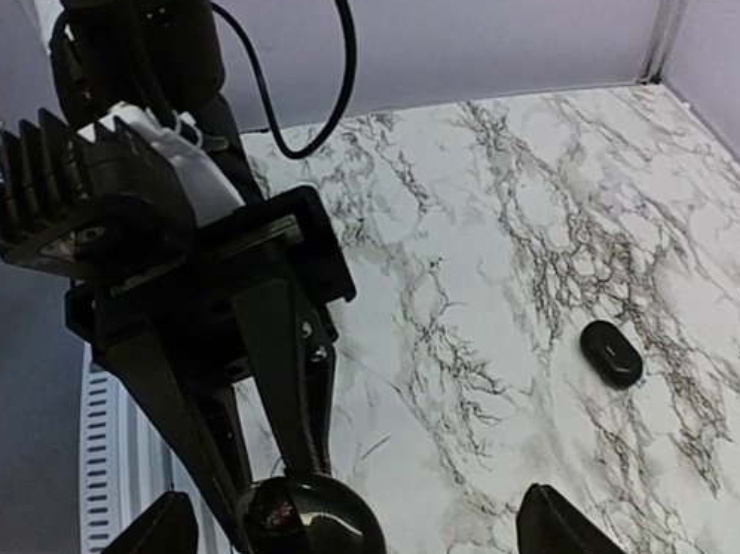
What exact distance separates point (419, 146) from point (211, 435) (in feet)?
1.632

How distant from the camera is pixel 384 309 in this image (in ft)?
1.498

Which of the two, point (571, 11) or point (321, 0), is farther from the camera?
point (571, 11)

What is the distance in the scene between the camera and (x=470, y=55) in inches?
26.28

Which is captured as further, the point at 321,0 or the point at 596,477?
the point at 321,0

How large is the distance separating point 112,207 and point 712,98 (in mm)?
829

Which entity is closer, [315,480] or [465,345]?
[315,480]

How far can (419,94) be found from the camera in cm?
70.3

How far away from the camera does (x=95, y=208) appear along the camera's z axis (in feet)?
0.285

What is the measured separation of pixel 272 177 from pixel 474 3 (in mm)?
356

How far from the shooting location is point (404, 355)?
1.409 ft

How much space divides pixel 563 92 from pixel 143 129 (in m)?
0.684

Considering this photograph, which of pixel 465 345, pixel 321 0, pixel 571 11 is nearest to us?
pixel 465 345

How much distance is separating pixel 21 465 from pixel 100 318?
0.340 metres

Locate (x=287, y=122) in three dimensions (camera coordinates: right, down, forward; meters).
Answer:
(-0.114, -0.215, 0.686)

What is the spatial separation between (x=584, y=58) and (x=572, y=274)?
43.6cm

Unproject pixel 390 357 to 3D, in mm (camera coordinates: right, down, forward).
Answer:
(17, 67, 428)

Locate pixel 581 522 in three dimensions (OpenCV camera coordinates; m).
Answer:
(0.037, 0.043, 0.078)

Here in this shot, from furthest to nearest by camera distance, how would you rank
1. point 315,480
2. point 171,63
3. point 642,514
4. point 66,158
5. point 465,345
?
1. point 465,345
2. point 642,514
3. point 171,63
4. point 315,480
5. point 66,158

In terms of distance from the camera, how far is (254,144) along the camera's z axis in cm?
60.1

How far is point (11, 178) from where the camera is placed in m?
0.081

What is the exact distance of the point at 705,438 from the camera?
0.366 metres

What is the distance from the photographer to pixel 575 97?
65.6 cm
